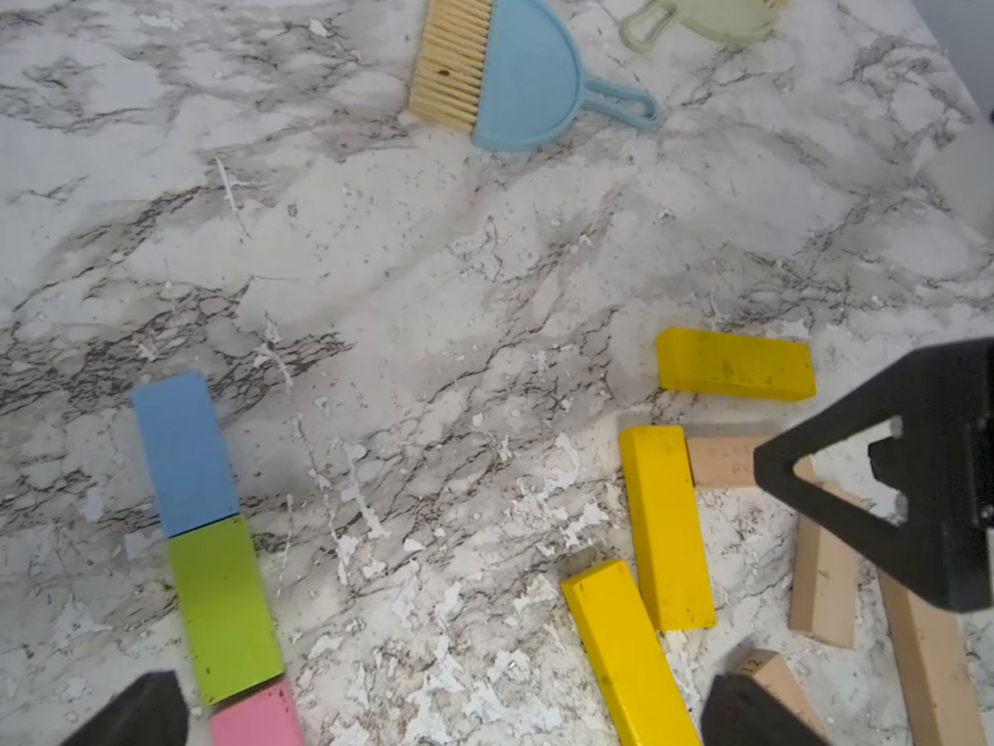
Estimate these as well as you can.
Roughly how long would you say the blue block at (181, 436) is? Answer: 6.0 centimetres
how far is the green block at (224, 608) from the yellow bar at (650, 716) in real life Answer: 18.5 centimetres
